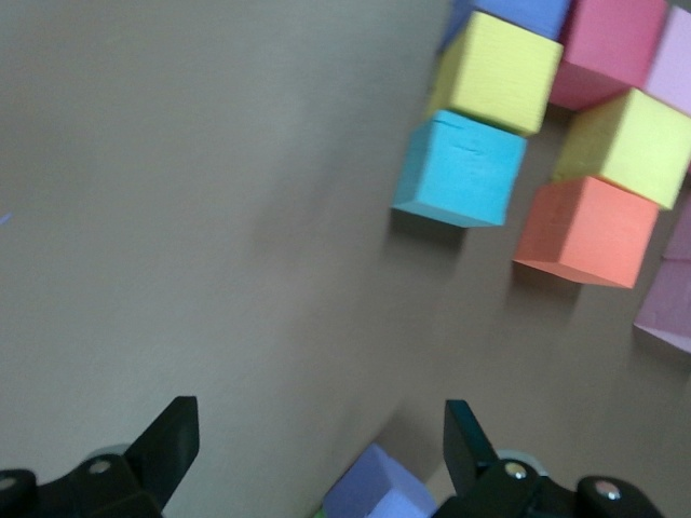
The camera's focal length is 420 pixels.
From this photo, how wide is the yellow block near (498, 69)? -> 3.1 inches.
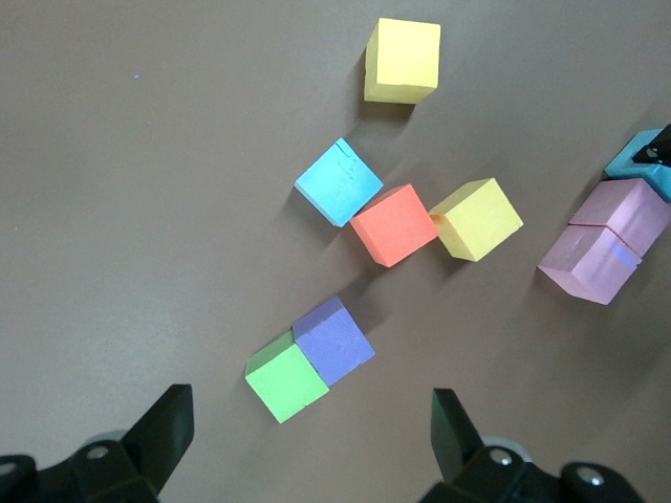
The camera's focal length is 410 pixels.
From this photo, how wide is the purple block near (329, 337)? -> 2.3 inches.
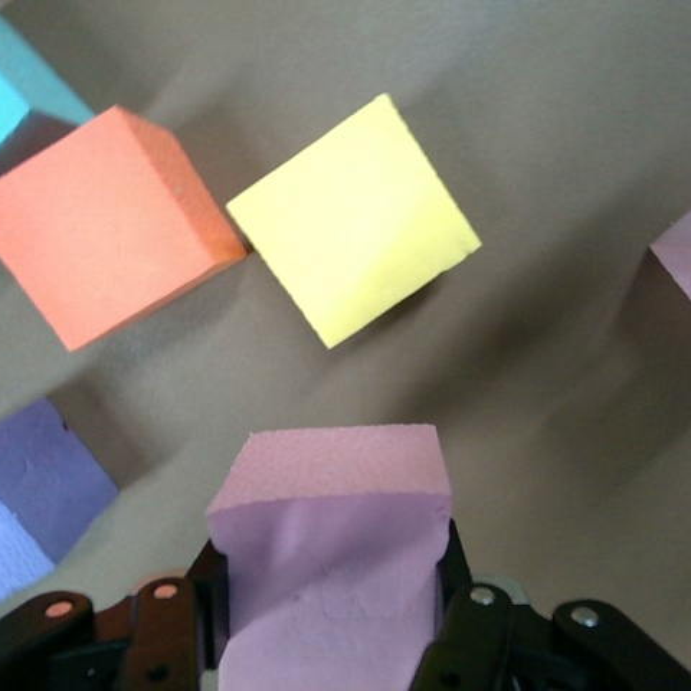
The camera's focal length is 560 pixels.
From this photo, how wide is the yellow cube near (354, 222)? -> 2.4 inches.
